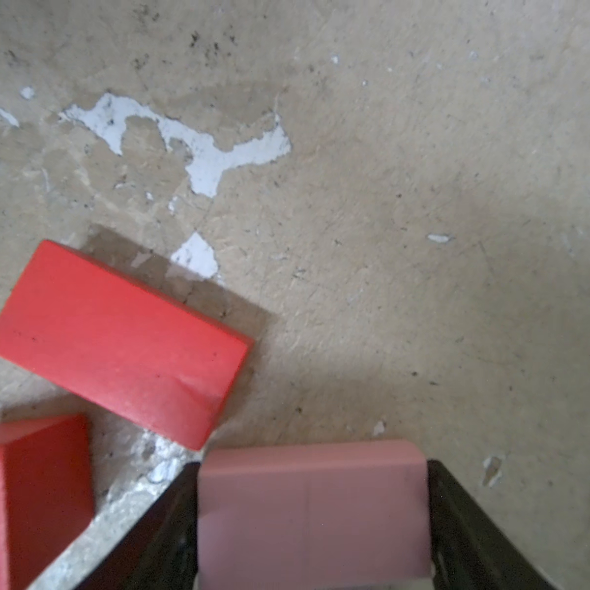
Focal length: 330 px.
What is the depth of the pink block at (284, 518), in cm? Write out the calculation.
Physical size ≈ 5.6 cm
Opposite edges: (198, 523), (428, 511)
Size in the image = √((428 - 198)² + (523 - 511)²) = 230 px
Depth = focal length · physical size / size in the image = 330 · 5.6 / 230 = 8.0 cm
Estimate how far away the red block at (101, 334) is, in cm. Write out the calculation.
Physical size ≈ 6.0 cm
Opposite edges: (13, 290), (225, 397)
Size in the image = √((225 - 13)² + (397 - 290)²) = 237 px
Depth = focal length · physical size / size in the image = 330 · 6.0 / 237 = 8.4 cm
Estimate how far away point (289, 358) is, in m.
0.102
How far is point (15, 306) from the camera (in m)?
0.084
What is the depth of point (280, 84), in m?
0.108
